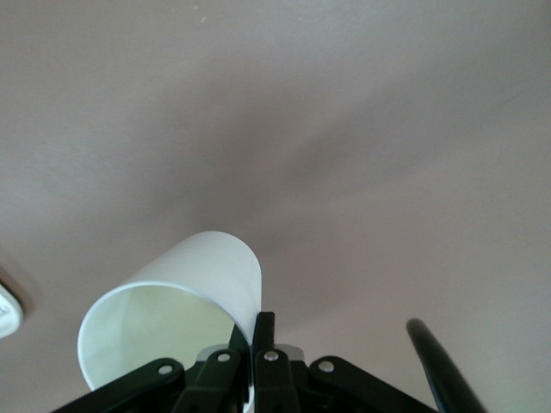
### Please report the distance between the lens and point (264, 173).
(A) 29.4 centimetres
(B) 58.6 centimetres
A

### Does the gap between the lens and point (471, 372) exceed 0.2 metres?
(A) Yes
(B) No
A

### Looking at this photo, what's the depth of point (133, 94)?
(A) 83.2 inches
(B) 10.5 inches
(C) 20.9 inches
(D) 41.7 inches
B

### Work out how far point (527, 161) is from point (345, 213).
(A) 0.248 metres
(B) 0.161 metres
B

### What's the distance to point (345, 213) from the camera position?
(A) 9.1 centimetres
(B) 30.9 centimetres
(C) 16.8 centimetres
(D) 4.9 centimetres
B

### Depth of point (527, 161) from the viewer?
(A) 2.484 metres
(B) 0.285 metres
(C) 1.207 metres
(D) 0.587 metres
B

